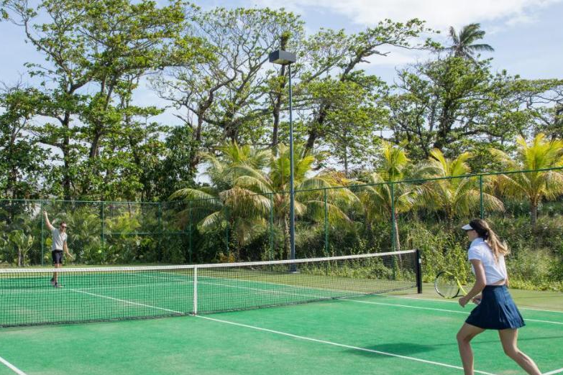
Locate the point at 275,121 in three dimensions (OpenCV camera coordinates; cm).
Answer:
(-36, -374, 3428)

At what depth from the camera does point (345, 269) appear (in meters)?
19.9

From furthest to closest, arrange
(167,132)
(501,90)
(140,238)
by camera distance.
1. (501,90)
2. (167,132)
3. (140,238)

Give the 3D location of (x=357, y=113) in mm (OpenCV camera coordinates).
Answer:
(4074, -4002, 33608)

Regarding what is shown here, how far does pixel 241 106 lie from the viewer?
111ft

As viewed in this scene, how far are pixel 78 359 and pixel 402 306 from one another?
24.1 feet

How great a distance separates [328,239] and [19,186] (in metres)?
14.7

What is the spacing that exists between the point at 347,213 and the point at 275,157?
4.62m

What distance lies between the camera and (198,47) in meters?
30.2

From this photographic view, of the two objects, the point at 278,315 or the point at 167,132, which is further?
the point at 167,132

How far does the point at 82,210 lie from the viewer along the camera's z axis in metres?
24.9

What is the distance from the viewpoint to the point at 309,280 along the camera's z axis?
18.6 m

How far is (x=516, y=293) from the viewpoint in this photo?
49.6ft

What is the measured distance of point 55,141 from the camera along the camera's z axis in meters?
27.8

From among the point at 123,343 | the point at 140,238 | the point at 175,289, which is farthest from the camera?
the point at 140,238

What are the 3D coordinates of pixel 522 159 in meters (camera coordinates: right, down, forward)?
(8.17, -0.95, 21.78)

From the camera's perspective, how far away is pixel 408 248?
20.0 metres

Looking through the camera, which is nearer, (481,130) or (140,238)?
(140,238)

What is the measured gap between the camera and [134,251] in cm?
2610

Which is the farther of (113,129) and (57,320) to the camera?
(113,129)

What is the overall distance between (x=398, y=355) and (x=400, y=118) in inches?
1262

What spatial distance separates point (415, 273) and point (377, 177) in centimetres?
545

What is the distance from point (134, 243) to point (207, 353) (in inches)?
745
